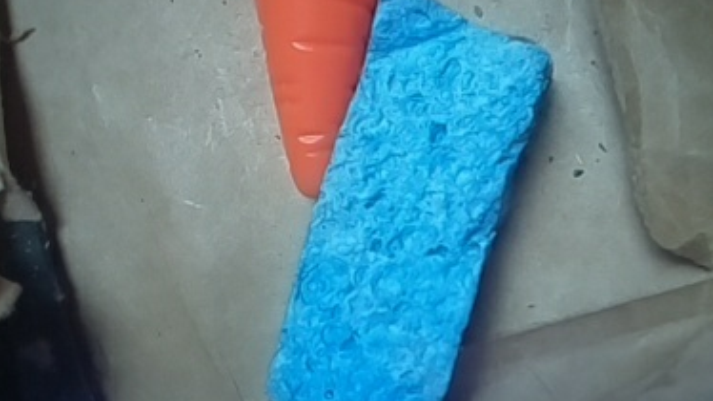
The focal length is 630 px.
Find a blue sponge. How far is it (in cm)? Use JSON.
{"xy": [441, 117], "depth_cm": 8.8}
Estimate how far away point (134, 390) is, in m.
0.112
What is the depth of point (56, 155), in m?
0.110
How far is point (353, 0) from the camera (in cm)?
9.3
